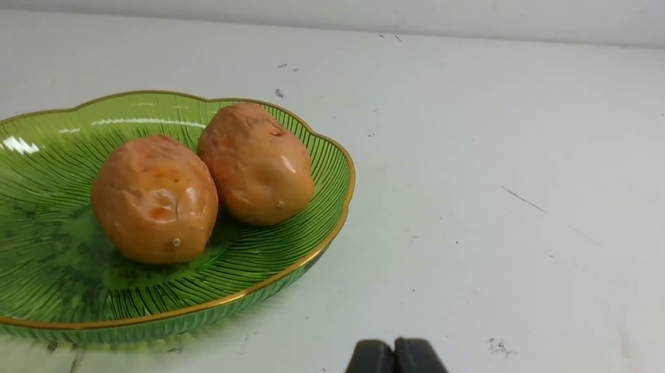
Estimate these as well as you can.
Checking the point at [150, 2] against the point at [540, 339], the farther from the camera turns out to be the point at [150, 2].
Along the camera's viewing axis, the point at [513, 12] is 73 cm out.
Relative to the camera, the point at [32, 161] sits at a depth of 46 cm.
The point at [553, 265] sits 39 cm from the camera.
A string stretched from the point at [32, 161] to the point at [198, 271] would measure 16 cm.
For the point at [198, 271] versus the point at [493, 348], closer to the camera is the point at [493, 348].
